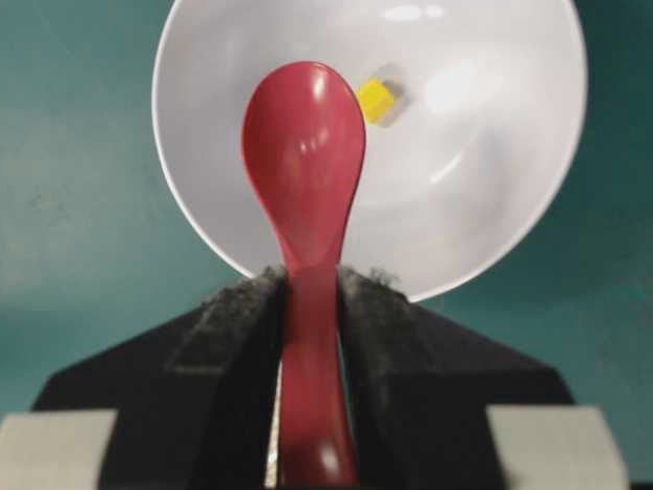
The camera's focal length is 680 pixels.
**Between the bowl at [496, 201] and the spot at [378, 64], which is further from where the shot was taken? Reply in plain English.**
Of the spot at [378, 64] and the bowl at [496, 201], the one with the larger depth is the spot at [378, 64].

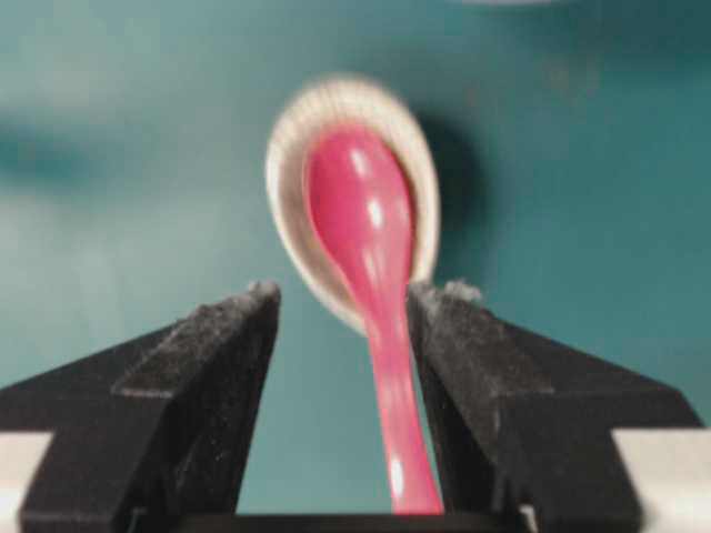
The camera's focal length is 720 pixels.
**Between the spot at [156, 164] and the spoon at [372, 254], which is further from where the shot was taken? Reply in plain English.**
Of the spoon at [372, 254] and the spot at [156, 164], the one with the larger depth is the spot at [156, 164].

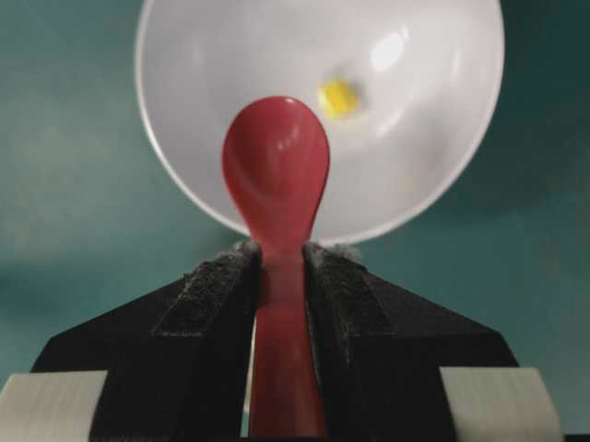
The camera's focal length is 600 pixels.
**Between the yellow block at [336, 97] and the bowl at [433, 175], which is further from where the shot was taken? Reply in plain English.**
Of the bowl at [433, 175] and the yellow block at [336, 97], the one with the larger depth is the yellow block.

